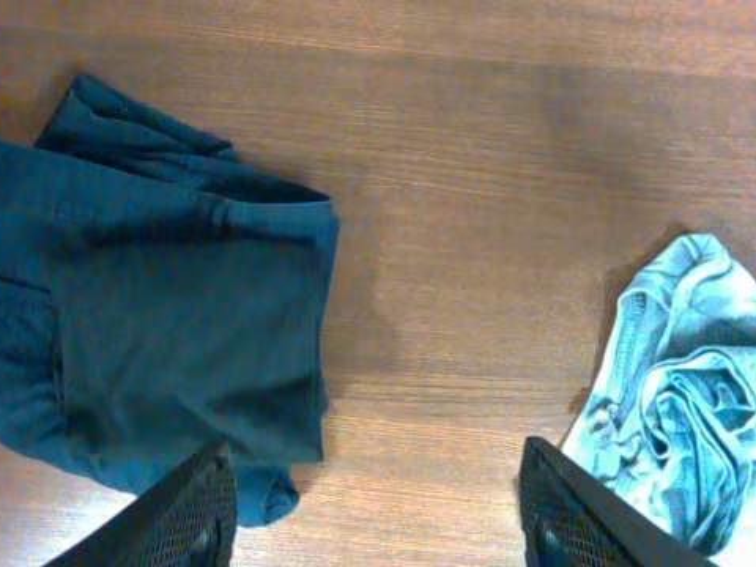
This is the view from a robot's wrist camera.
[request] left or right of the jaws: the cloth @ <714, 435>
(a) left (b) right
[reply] (b) right
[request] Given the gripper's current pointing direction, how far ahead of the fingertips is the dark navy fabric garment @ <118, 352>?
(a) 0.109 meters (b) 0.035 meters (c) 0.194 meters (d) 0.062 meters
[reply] (c) 0.194 meters
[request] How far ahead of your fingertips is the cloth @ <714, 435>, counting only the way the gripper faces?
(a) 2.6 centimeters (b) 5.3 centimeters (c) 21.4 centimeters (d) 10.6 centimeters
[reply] (c) 21.4 centimeters
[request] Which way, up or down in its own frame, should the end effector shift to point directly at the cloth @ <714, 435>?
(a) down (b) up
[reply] (a) down
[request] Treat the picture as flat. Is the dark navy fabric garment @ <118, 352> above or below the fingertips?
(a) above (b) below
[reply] (a) above
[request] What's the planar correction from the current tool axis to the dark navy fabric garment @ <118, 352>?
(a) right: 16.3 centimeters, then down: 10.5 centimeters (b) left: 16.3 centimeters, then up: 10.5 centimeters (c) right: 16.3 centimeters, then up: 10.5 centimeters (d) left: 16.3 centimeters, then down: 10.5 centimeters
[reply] (d) left: 16.3 centimeters, then down: 10.5 centimeters
